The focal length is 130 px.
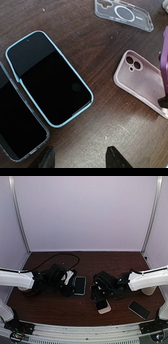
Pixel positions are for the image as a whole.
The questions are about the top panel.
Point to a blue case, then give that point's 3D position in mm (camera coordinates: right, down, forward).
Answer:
(50,78), at (-49, -8, 176)

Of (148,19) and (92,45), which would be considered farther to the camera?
(148,19)

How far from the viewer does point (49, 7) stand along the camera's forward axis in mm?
227

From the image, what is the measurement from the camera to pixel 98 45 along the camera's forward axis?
220 millimetres

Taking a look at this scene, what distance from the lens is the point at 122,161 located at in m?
0.066

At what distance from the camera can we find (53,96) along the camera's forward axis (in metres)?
0.170

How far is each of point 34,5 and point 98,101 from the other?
23.7cm

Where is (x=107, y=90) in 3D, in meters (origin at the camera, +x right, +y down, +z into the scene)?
(0.037, 0.011, 0.199)

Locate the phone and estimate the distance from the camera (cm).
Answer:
(167, 65), 9.7 cm

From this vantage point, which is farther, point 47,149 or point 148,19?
point 148,19

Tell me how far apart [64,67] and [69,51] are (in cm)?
3.8

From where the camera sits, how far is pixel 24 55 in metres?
0.178

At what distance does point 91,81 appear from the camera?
0.198 meters

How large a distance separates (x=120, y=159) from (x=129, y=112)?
138 mm

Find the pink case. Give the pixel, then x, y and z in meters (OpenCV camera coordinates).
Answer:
(141,82), at (0.105, -0.004, 0.214)

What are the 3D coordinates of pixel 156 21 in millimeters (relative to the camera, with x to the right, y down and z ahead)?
(207, -177, 286)

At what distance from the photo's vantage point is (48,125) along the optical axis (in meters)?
0.167

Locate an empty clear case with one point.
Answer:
(123, 12)

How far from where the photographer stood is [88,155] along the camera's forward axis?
0.166 meters

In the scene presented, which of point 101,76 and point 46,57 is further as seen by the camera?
point 101,76

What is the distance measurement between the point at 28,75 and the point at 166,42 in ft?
0.596
